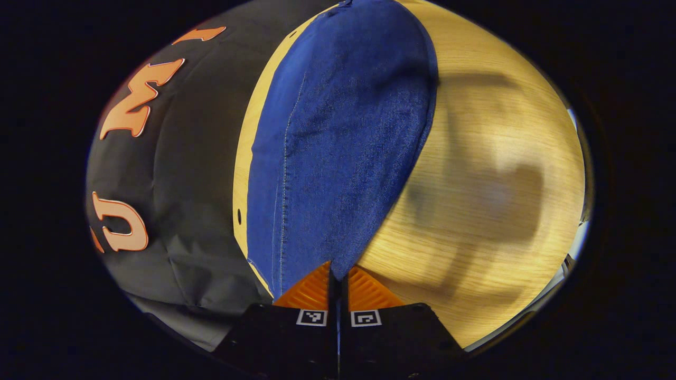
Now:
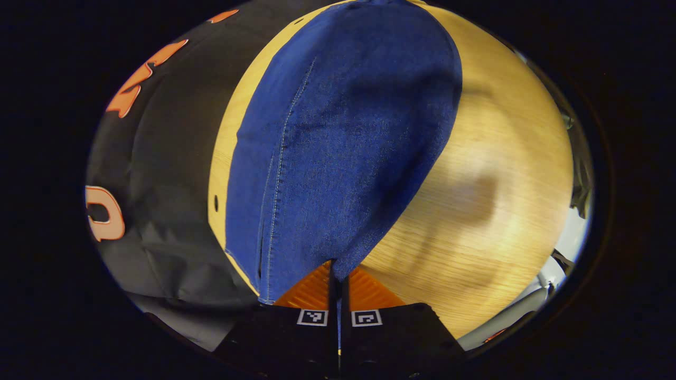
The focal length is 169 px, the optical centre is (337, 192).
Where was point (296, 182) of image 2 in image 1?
[300, 188]
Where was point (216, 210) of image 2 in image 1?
[240, 223]
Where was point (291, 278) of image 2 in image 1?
hidden
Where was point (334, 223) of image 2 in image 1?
[334, 224]
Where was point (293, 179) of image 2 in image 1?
[297, 185]
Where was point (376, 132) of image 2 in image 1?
[363, 131]
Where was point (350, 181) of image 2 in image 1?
[345, 182]
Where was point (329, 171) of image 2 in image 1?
[326, 174]
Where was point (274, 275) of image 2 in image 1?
[288, 280]
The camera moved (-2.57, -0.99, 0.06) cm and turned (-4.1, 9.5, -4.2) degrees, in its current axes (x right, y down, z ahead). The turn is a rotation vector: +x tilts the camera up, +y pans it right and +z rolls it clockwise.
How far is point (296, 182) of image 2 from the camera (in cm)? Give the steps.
Same point in image 1: (300, 188)
Lens distortion: small
With the camera's turn undone = (300, 188) rotated by (4.1, -9.5, 4.2) degrees = (270, 171)
Shift in x = 270 - 296 = -26 px
Pixels from centre = 270 - 337 = -67 px
Depth = (focal length · move right - pixels from centre · move ahead) / shift = (169 · (-2.57) - (-67) · 0.06) / (-26) = (-434.33 - (-4.02)) / (-26) = -430.31 / (-26) = 16.6 cm
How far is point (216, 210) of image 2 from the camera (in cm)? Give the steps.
Same point in image 1: (240, 223)
Lens distortion: too large to triangulate
Depth by eye ≈ 43.4 cm
